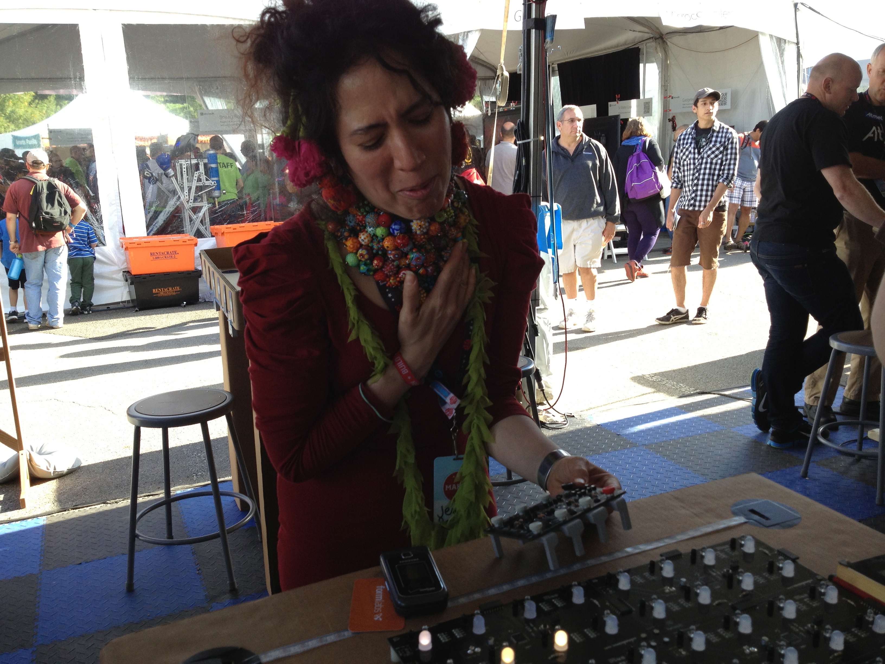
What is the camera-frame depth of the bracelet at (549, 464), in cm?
105.0
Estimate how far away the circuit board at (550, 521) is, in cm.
93.4
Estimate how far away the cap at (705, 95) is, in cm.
664.0
